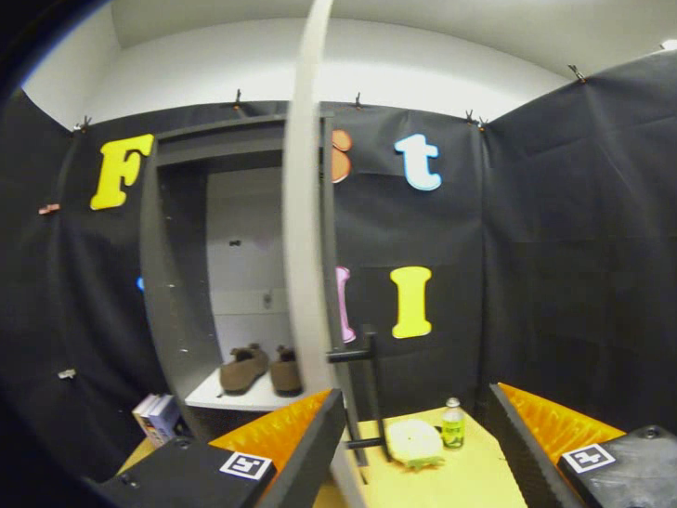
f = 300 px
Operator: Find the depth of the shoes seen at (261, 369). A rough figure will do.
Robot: 67 centimeters
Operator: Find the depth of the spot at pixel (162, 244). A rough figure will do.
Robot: 57 centimeters
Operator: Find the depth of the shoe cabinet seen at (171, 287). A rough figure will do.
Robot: 60 centimeters
